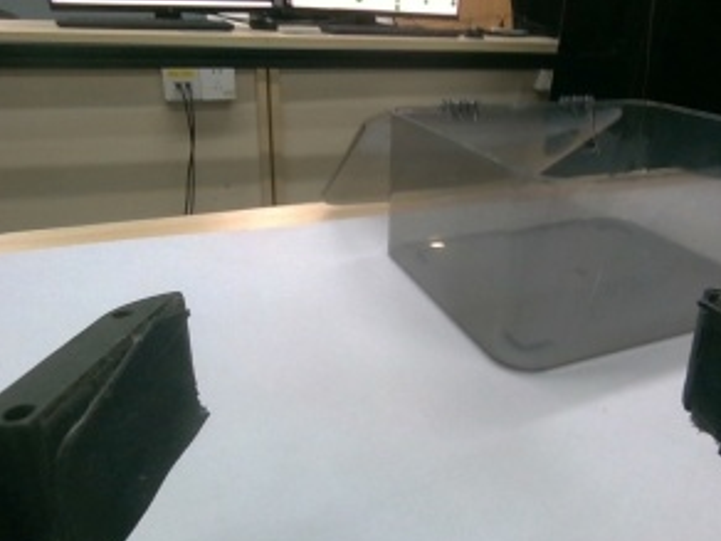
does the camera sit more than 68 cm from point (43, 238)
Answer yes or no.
no
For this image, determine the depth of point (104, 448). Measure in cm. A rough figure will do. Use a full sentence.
The camera is separated from point (104, 448) by 7 cm.
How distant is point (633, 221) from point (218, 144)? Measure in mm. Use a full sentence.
The actual distance between point (218, 144) and point (633, 221) is close to 1335 mm.
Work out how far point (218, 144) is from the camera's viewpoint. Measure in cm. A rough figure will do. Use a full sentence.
The camera sees point (218, 144) at a depth of 144 cm.
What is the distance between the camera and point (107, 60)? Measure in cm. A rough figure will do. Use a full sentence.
The camera is separated from point (107, 60) by 124 cm.
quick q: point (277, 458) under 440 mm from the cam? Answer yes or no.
yes
